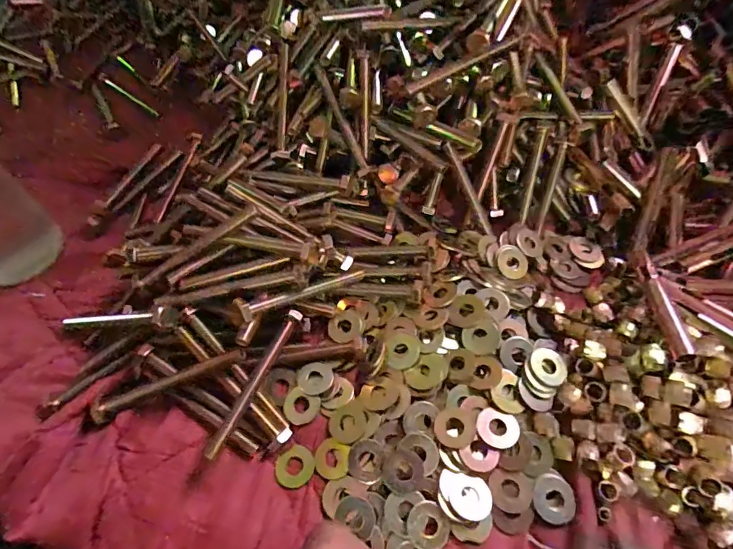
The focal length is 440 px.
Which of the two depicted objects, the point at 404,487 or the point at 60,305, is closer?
the point at 404,487

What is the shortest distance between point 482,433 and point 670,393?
0.113 meters

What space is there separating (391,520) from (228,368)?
13.3 centimetres

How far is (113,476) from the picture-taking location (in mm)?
264

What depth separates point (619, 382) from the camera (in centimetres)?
27.2

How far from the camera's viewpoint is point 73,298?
1.082ft

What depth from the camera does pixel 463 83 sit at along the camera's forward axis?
34.7 cm

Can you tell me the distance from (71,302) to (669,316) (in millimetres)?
416

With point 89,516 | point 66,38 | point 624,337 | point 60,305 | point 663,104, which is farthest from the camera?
point 66,38

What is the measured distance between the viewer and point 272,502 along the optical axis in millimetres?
259

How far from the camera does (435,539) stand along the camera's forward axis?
0.246m

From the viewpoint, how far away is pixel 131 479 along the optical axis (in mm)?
264

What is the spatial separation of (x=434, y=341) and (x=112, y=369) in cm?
21.8

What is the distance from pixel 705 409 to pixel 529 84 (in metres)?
0.263

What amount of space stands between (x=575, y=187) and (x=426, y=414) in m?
0.234

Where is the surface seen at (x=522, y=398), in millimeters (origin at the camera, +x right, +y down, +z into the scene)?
(97, 78, 278)

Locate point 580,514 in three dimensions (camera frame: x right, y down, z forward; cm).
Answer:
(12.0, 13.6, 25.4)

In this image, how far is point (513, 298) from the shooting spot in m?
0.316

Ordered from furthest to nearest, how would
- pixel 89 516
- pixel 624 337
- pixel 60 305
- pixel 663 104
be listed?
pixel 663 104 → pixel 60 305 → pixel 624 337 → pixel 89 516

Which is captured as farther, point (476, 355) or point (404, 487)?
point (476, 355)

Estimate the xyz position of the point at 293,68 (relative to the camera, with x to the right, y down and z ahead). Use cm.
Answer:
(-6.4, -18.1, 38.5)

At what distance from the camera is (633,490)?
0.841 feet

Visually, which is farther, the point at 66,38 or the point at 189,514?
the point at 66,38
